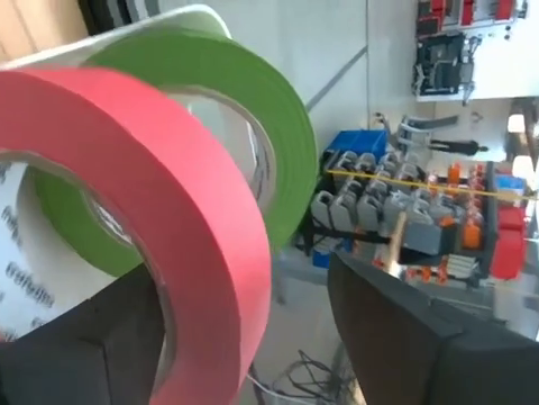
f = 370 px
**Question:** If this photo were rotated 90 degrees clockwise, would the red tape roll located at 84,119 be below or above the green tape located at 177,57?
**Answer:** above

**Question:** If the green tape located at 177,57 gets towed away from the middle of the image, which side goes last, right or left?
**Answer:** right

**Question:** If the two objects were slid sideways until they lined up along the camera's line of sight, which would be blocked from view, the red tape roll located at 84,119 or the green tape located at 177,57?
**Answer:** the green tape

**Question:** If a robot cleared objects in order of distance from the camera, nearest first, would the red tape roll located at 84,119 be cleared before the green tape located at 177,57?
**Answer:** yes

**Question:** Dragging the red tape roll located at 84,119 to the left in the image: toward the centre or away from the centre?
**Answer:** away from the centre

